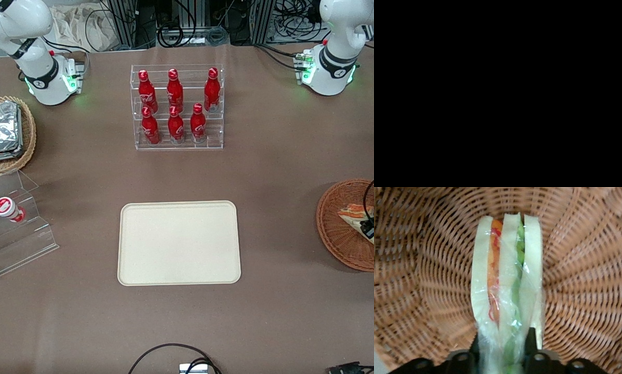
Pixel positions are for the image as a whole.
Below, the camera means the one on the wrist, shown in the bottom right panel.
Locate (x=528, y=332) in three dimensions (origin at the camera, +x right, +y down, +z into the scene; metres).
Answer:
(0.020, 0.033, 0.147)

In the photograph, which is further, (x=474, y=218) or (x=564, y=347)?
(x=564, y=347)

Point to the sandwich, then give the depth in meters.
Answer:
(508, 274), 0.151 meters

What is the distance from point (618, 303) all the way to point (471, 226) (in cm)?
14.9

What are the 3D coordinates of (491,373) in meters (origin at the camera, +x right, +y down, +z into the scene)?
(-0.003, 0.051, 0.132)

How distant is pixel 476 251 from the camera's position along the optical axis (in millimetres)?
167

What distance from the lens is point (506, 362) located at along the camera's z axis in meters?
0.13

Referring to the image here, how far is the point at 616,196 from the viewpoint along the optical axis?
15.3cm

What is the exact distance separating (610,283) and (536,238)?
0.08 meters

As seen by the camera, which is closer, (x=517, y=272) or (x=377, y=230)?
(x=517, y=272)

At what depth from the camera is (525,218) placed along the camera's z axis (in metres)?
0.17

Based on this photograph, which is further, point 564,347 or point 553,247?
point 564,347

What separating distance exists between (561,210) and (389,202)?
0.14 metres

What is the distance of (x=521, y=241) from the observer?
161mm

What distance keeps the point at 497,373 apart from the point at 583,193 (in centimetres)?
14.5

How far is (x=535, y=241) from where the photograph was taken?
161 mm

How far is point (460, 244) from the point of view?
0.22 metres

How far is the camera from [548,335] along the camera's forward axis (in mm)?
225
